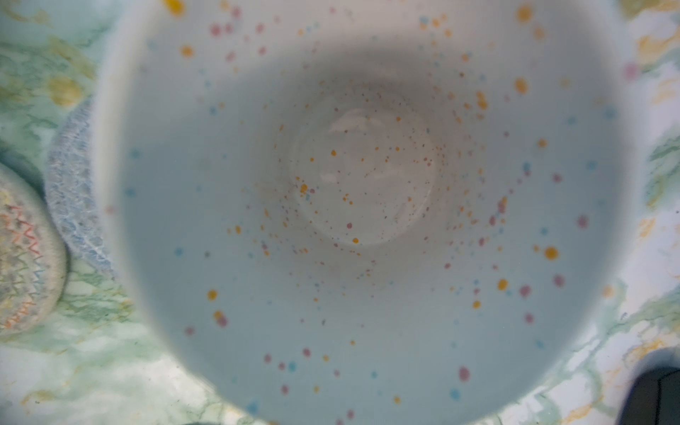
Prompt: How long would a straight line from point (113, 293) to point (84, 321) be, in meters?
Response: 0.024

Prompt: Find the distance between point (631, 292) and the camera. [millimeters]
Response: 174

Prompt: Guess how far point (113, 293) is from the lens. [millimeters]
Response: 139

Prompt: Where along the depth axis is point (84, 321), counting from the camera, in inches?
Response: 5.6

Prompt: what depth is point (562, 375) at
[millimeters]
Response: 180

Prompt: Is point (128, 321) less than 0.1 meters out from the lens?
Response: Nope.

